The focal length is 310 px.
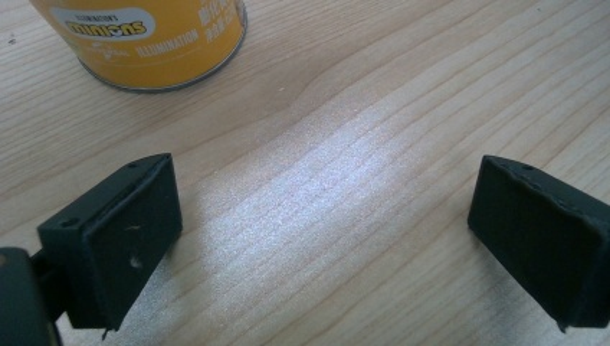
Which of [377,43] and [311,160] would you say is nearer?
[311,160]

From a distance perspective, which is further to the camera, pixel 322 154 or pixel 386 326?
pixel 322 154

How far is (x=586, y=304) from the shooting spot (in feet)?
0.18

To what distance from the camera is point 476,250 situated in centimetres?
9.6

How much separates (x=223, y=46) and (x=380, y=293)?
0.328ft

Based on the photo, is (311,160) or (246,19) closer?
(311,160)

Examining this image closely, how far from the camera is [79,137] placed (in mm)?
109

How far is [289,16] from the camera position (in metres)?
0.13

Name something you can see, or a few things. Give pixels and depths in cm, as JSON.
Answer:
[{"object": "can", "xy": [157, 36], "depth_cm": 9.6}]

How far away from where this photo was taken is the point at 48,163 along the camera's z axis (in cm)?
10.5

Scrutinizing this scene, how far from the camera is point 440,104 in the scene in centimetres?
11.7

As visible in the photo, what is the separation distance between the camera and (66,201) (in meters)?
0.10

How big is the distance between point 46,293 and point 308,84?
0.10 m

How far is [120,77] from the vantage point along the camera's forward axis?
0.11 metres

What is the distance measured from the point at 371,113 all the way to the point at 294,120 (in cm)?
2.9

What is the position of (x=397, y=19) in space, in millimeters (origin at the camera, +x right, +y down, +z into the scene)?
(40, -66, 134)

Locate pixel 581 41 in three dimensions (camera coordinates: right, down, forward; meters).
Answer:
(0.116, -0.055, 0.130)
